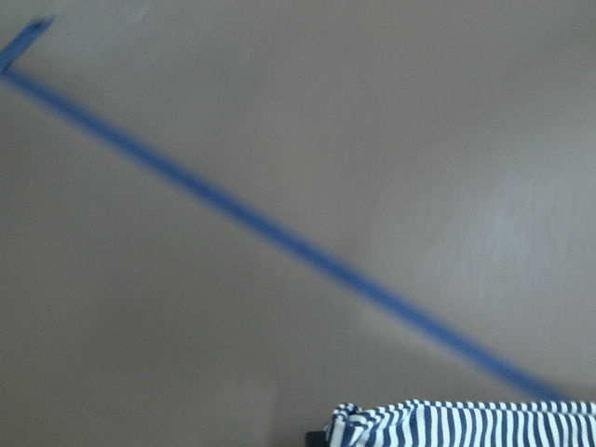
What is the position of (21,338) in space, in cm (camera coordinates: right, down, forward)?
(-12.8, 5.2, 20.0)

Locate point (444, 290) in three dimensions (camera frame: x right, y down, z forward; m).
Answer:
(0.077, 0.034, 0.229)

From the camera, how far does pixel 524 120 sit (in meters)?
0.272

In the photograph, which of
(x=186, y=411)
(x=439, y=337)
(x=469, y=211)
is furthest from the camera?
(x=469, y=211)

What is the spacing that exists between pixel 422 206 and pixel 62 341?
19.6cm

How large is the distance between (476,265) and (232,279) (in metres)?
0.131

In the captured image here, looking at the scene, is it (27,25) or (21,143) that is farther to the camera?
(27,25)

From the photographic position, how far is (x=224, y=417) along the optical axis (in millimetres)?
198

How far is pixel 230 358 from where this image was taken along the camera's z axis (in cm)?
20.7

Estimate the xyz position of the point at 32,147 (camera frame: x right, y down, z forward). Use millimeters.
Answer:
(-142, -42, 230)

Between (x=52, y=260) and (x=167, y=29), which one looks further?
(x=167, y=29)

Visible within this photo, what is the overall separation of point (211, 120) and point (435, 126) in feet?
0.438

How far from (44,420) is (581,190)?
0.309 meters

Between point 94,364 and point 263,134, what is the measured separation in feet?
0.480

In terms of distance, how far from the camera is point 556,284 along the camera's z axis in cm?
23.7

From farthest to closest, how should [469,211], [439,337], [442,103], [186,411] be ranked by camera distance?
[442,103] → [469,211] → [439,337] → [186,411]

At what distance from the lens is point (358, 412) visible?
0.199m

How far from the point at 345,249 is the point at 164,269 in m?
0.094

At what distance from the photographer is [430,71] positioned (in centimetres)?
27.6

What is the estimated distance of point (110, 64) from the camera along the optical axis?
0.251 metres

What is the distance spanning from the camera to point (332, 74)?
0.877ft

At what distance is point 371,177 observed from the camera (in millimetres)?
247

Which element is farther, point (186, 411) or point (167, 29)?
point (167, 29)
